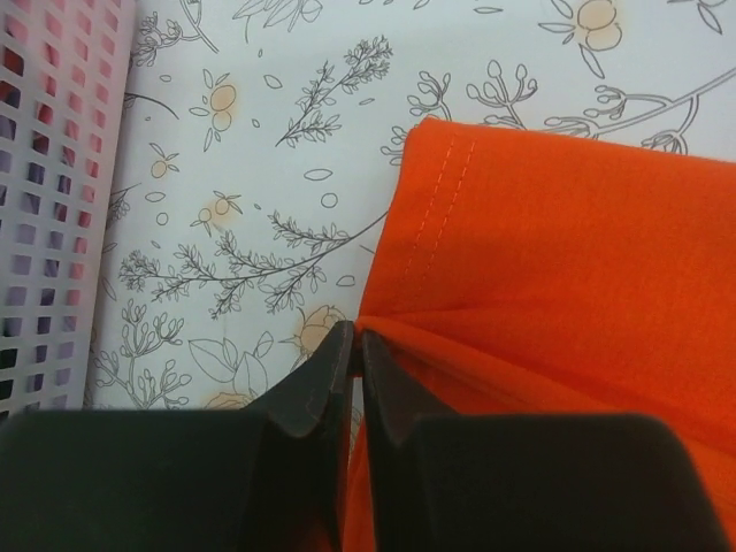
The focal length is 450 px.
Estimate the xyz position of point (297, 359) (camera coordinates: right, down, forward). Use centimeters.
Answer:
(-2.2, 2.9, 16.3)

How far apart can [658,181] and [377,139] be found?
8.7cm

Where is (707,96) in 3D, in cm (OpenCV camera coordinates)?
(9.7, -5.1, 12.3)

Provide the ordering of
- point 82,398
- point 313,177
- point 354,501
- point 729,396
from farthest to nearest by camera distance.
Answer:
point 82,398
point 313,177
point 354,501
point 729,396

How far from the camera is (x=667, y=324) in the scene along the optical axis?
0.116 metres

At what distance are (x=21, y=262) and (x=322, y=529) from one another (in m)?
0.141

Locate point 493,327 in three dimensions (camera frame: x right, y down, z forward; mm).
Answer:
(40, 14, 133)

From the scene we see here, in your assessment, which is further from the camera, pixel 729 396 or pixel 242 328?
pixel 242 328

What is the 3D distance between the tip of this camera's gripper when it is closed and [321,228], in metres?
0.041

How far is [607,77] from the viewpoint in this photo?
5.24 inches

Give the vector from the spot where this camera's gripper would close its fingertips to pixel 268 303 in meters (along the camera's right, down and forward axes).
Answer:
(-0.033, -0.009, 0.020)

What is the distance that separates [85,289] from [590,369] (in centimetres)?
18.7

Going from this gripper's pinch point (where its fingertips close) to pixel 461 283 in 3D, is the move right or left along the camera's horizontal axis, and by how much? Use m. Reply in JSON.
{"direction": "right", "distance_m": 0.033}

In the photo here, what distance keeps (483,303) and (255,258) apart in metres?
0.087

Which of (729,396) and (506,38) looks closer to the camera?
(729,396)

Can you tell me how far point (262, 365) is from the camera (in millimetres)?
168

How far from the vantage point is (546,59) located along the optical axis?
0.459ft

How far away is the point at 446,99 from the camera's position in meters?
0.151

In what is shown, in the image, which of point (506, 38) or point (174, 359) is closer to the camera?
point (506, 38)

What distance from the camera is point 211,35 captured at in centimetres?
19.2

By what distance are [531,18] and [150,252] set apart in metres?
0.170

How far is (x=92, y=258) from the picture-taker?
0.186m

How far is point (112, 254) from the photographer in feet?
0.662

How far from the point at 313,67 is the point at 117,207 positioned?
0.109 meters

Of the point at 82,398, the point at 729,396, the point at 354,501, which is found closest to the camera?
the point at 729,396

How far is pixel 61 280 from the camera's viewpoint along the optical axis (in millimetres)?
169

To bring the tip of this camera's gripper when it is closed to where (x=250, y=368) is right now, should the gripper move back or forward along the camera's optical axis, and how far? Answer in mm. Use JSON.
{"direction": "forward", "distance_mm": 21}
